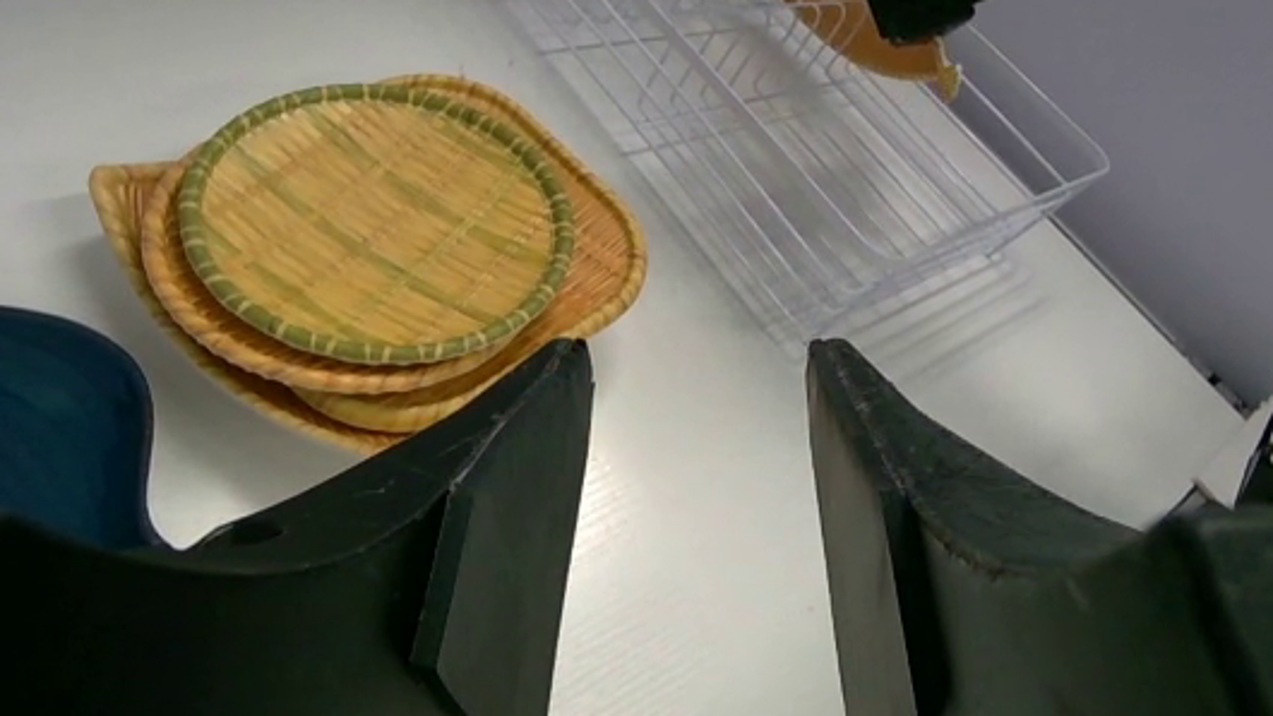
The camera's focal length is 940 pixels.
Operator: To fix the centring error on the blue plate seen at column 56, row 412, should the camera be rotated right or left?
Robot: Left.
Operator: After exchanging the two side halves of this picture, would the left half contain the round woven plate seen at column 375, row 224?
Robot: No.
